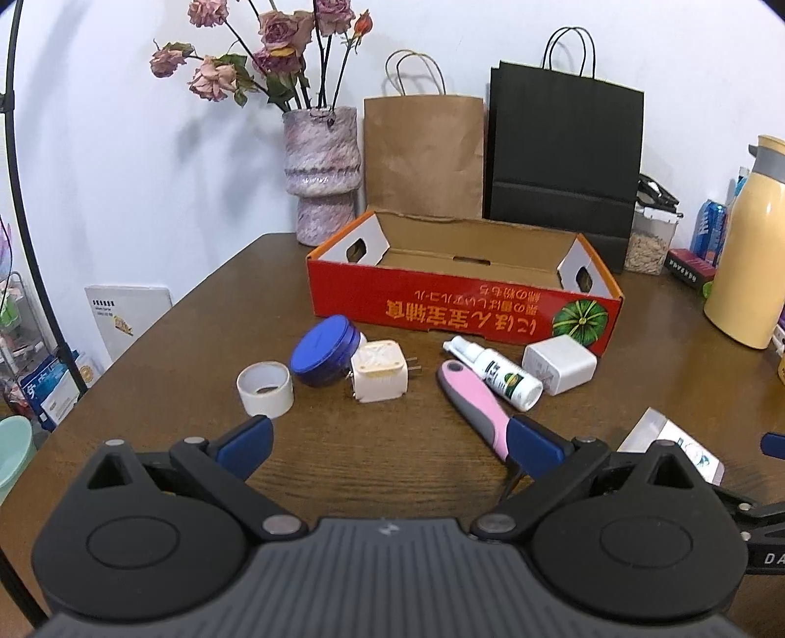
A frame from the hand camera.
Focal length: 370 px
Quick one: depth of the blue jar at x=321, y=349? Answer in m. ~0.287 m.
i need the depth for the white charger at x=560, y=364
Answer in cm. ~28.2 cm.
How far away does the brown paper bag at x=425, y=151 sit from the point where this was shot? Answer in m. ~0.541 m.
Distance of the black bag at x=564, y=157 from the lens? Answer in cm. ~47.0 cm.
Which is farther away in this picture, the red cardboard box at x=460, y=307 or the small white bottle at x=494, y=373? The red cardboard box.
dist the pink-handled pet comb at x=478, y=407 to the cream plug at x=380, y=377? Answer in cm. ~7.6 cm.
